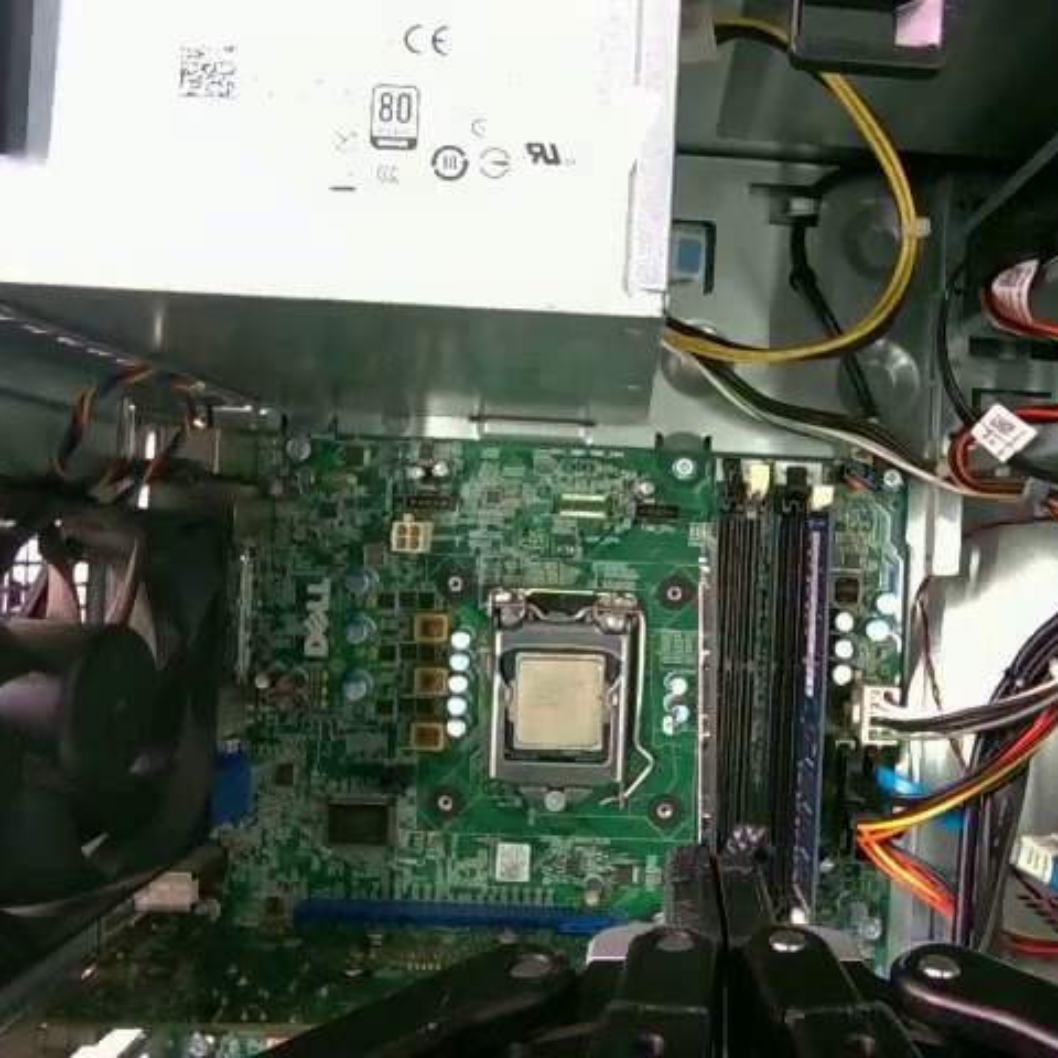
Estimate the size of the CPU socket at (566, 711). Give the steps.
Real size ≈ 7.0 cm
Opposite edges: (566, 591), (566, 796)
Apparent size = 796 − 591 = 205 px
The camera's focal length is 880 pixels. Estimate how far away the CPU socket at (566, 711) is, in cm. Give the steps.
Distance = focal length × real size ÷ apparent size = 880 × 7.0 ÷ 205 = 30.0 cm
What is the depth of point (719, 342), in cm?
28.2
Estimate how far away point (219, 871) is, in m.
0.290
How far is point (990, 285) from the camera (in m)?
0.265
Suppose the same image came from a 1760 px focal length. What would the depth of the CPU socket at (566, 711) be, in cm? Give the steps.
Distance = focal length × real size ÷ apparent size = 1760 × 7.0 ÷ 205 = 60.1 cm
